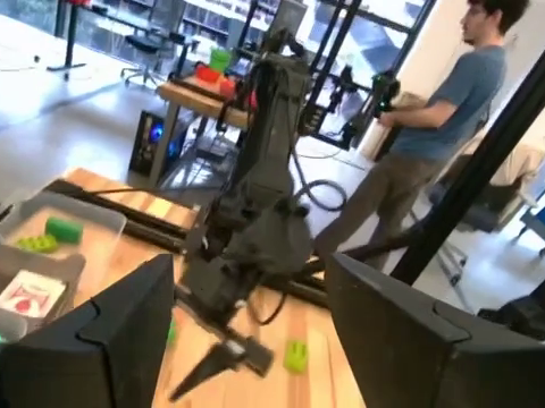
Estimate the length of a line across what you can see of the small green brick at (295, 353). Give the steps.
Physical size ≈ 5.3 cm
Edge pixels: (295, 340), (295, 373)
Apparent size = 373 − 340 = 33 px
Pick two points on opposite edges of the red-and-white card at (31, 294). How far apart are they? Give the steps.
Physical size ≈ 7.5 cm
Edge pixels: (7, 287), (56, 302)
Apparent size = √((56 − 7)² + (302 − 287)²) = 51 px
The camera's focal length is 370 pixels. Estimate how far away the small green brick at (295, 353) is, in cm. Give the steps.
Distance from the camera = focal length × physical size / apparent size = 370 × 5.3 / 33 = 59.4 cm
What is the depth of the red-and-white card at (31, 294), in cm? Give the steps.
Distance from the camera = focal length × physical size / apparent size = 370 × 7.5 / 51 = 54.4 cm
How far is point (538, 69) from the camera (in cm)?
52.0
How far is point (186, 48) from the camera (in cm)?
408.9
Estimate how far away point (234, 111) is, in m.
1.945
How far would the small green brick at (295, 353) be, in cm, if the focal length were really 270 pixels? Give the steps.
Distance from the camera = focal length × physical size / apparent size = 270 × 5.3 / 33 = 43.4 cm
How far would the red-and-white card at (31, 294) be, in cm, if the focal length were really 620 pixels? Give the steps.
Distance from the camera = focal length × physical size / apparent size = 620 × 7.5 / 51 = 91.2 cm
